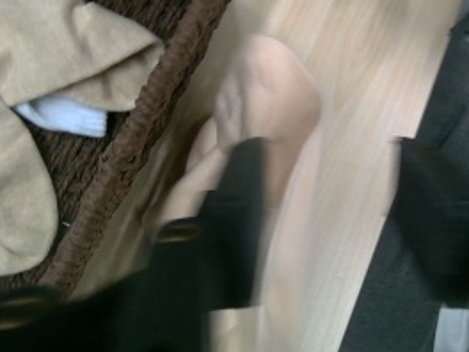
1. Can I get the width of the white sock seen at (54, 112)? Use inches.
0.8 inches
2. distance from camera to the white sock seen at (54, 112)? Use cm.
22.0 centimetres
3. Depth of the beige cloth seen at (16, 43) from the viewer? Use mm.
211 millimetres
